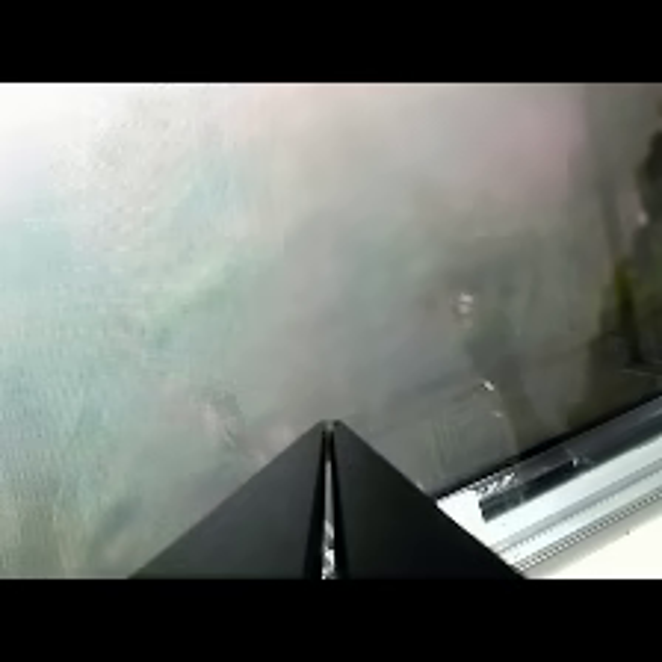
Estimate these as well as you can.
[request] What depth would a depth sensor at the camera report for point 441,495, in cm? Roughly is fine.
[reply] 39 cm, roughly.
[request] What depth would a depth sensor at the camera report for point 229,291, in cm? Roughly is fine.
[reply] 32 cm, roughly.
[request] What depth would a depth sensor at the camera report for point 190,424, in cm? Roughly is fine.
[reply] 33 cm, roughly.
